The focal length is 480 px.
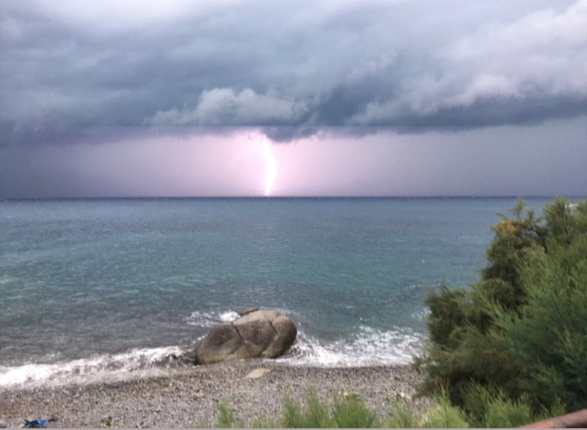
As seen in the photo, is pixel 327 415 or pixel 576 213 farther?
pixel 576 213

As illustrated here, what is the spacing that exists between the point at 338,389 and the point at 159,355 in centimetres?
769

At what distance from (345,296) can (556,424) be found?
25997 mm

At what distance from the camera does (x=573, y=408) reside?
5.45 meters

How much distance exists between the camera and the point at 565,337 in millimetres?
5691

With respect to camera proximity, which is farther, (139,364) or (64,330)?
(64,330)

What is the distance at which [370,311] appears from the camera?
25188mm

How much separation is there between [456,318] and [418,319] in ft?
45.7

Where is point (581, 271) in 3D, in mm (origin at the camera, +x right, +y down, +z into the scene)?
(4126, 807, 6895)

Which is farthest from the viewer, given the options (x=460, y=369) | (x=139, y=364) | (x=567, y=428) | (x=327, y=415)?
(x=139, y=364)

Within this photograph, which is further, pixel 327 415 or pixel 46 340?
pixel 46 340

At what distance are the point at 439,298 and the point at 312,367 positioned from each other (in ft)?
25.9

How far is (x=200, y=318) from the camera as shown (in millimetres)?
23797

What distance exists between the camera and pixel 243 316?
790 inches

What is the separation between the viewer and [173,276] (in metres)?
37.2

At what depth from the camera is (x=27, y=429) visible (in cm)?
846

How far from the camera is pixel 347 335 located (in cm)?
2120

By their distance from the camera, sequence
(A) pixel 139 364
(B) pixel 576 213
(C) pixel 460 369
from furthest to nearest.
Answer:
(A) pixel 139 364 → (B) pixel 576 213 → (C) pixel 460 369

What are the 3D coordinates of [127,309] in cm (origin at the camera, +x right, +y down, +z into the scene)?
(-906, 514, 2623)

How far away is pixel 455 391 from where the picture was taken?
8.12m

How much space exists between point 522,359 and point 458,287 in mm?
4317

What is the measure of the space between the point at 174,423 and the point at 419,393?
20.8 ft

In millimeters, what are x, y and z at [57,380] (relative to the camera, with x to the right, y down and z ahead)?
(-7901, 5568, 16125)
